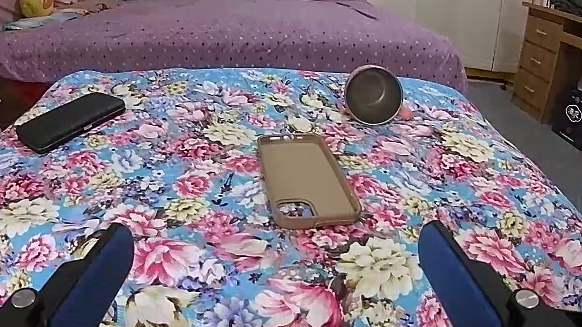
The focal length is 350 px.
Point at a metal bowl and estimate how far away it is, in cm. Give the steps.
Pixel: (373, 91)
Endpoints: (344, 95), (403, 95)
Span in the image = 403 - 344 = 59 px
Physical span ≈ 7.9 cm
Distance = focal length × physical span / span in the image = 350 × 7.9 / 59 = 46.9 cm
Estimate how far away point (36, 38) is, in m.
1.15
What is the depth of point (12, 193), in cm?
27.5
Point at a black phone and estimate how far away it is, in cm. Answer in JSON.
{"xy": [71, 119], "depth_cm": 40.7}
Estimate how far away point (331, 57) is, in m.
1.12
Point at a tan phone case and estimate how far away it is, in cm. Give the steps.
Pixel: (300, 173)
Endpoints: (265, 186), (342, 174)
Span in the image = √((342 - 265)² + (186 - 174)²) = 78 px
Physical span ≈ 7.7 cm
Distance = focal length × physical span / span in the image = 350 × 7.7 / 78 = 34.6 cm
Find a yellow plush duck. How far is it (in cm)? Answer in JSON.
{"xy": [34, 2], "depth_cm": 152.9}
